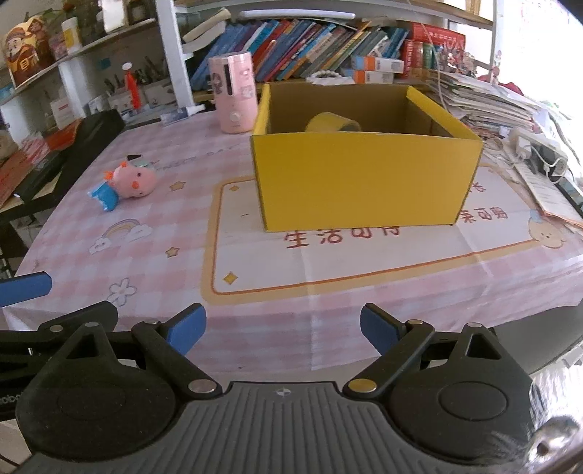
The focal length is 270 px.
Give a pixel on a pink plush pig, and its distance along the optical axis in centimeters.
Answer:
(131, 181), 36.0 centimeters

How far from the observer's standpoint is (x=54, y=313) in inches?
9.49

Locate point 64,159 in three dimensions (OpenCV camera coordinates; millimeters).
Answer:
(-549, -210, 502)

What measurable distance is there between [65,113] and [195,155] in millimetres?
690

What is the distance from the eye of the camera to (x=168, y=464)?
0.105ft

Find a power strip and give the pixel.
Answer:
[539,153]

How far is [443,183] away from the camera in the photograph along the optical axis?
0.252 metres

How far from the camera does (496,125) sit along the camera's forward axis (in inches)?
18.83

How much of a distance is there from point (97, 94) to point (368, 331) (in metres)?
1.119

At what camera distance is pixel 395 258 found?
0.886 ft

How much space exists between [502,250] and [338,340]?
0.792ft

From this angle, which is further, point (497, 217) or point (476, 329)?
point (497, 217)

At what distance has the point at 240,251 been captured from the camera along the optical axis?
293mm

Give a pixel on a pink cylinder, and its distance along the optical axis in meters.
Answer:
(235, 97), 0.458 meters

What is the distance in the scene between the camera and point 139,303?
9.88 inches

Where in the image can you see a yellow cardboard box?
[364,182]

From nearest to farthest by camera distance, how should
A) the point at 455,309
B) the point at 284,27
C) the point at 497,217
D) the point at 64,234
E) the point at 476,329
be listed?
the point at 476,329
the point at 455,309
the point at 497,217
the point at 64,234
the point at 284,27

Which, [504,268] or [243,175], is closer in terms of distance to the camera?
[504,268]

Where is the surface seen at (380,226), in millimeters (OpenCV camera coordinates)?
(114, -18, 301)

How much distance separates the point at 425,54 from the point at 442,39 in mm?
90

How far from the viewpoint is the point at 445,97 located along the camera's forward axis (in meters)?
0.503
